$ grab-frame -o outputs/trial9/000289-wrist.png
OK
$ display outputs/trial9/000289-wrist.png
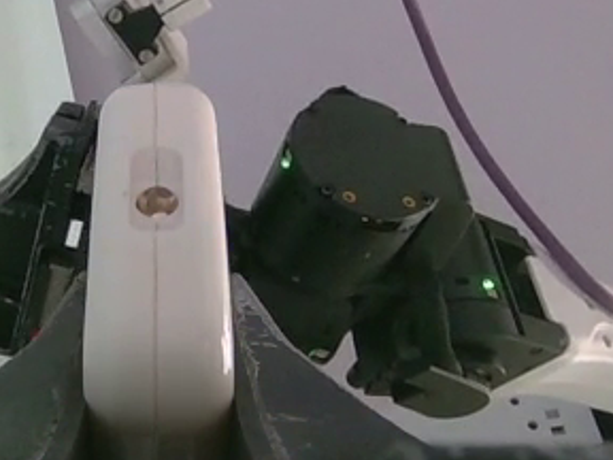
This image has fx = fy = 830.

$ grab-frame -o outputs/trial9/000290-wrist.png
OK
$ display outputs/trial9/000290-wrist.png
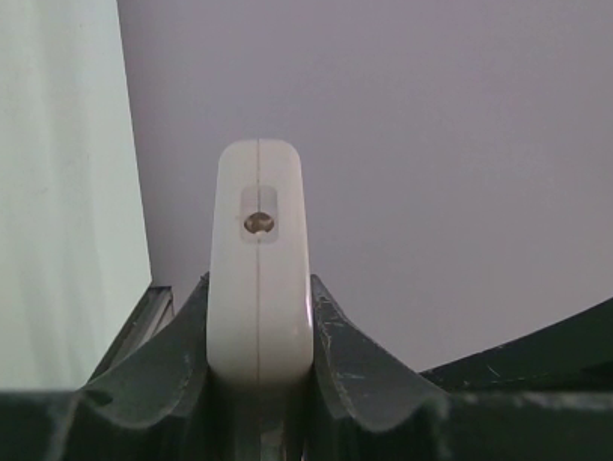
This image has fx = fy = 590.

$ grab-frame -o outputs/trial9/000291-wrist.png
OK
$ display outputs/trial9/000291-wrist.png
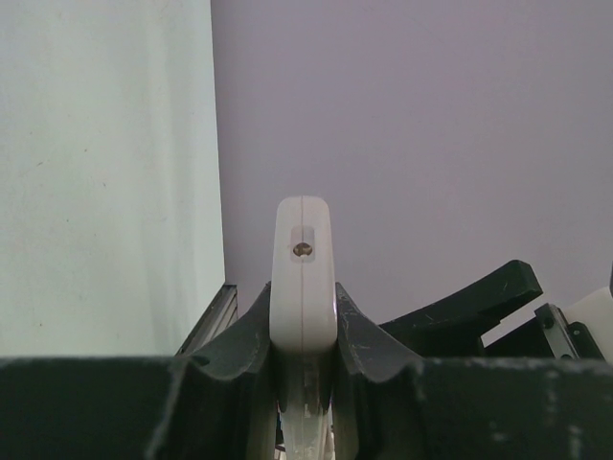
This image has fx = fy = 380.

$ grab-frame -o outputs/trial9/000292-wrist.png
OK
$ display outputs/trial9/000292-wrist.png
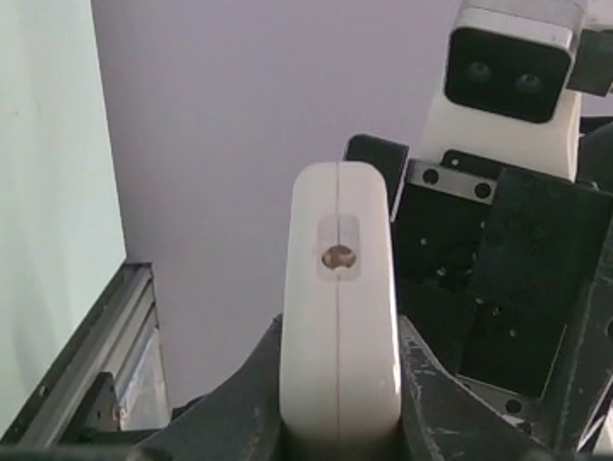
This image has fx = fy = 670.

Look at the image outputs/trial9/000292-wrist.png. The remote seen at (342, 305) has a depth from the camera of four inches.
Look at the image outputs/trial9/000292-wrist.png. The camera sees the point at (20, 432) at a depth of seventeen inches.
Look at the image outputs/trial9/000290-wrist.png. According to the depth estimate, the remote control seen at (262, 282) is four inches from the camera.
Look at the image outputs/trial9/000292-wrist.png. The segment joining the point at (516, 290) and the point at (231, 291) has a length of twenty-two inches.
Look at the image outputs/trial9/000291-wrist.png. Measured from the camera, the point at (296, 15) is twenty-six inches away.
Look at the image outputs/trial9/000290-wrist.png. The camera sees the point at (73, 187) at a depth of eighteen inches.
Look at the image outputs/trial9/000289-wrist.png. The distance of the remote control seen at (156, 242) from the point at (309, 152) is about seven inches.
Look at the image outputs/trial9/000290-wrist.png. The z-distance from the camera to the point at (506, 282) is thirty-one inches.
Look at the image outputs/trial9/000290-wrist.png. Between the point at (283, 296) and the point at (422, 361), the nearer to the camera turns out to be the point at (283, 296).
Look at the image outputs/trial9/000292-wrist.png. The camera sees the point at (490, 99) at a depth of ten inches.
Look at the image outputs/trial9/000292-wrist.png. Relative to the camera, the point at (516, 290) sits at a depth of ten inches.
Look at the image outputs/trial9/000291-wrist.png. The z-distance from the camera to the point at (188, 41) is nineteen inches.
